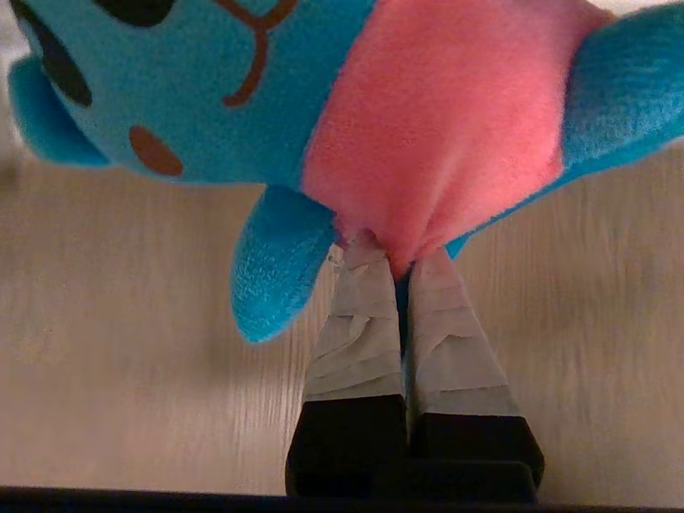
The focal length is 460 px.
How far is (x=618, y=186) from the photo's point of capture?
0.514m

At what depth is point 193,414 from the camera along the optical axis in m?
0.468

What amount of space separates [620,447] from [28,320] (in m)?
0.737

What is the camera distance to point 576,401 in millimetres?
591

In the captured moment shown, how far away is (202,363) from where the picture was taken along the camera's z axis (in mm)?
456

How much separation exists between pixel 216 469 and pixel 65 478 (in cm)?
14.2

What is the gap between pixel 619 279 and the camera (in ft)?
1.813

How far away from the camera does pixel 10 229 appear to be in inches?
15.11

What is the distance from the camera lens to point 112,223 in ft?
1.318

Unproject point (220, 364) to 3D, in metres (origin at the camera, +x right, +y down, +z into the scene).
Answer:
(-0.121, 0.107, 0.461)

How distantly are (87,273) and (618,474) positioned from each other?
0.730 meters

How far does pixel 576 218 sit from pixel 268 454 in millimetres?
429

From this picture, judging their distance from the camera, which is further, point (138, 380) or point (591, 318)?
point (591, 318)

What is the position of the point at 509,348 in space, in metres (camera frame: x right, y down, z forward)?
(0.197, 0.109, 0.542)

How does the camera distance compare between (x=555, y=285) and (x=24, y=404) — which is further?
(x=555, y=285)

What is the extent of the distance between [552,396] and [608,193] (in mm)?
259

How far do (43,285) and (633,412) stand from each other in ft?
2.364

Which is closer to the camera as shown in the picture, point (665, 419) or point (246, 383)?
point (246, 383)

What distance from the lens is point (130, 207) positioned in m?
0.402

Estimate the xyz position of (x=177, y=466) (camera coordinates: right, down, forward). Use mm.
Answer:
(-171, 218, 479)

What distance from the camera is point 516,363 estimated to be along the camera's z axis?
0.551 metres
